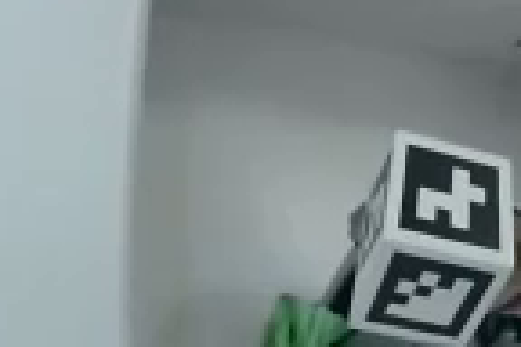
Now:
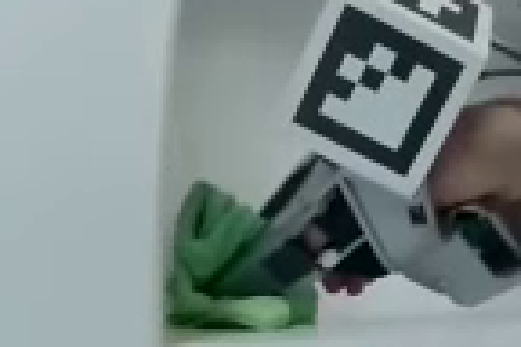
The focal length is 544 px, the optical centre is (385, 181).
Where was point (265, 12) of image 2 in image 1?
[246, 74]
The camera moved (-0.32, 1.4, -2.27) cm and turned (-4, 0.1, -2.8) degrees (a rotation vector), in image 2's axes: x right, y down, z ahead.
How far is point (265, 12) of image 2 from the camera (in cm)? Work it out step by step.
In image 1: (246, 74)
Lens distortion: too large to triangulate
Estimated depth: about 46.6 cm
